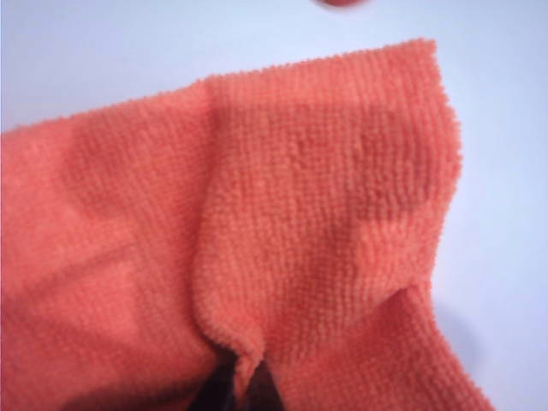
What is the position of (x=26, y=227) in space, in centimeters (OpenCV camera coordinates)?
(-7.2, 0.7, 11.2)

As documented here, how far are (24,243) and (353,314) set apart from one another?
0.308ft

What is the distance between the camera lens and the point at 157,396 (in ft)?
0.344

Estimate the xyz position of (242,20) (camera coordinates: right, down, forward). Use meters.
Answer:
(-0.011, -0.057, 0.121)

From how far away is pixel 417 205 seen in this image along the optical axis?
9.8 cm

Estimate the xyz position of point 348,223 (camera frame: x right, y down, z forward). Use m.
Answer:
(0.018, 0.005, 0.101)

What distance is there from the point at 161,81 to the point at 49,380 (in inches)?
3.49

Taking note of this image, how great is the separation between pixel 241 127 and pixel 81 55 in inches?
2.16

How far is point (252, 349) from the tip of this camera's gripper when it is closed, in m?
0.007

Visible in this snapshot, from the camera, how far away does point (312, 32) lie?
12.2cm

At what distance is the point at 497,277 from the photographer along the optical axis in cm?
11.8

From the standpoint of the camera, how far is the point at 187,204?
115mm

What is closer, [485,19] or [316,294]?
[316,294]

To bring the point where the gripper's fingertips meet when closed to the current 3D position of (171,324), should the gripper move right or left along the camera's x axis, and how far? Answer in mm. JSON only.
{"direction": "left", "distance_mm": 21}

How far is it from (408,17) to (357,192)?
0.065 meters

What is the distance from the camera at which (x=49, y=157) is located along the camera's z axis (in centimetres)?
11.0

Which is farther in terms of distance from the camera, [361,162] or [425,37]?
[425,37]

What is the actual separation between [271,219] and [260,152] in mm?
18

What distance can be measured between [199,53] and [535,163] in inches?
4.32

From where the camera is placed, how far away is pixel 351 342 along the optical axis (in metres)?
0.103

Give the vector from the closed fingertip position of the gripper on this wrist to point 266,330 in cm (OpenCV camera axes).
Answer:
(0.6, -0.2, 1.2)

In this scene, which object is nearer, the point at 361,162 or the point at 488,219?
the point at 361,162

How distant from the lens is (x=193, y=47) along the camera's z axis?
11.9 cm

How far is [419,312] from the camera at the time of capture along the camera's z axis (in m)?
0.103
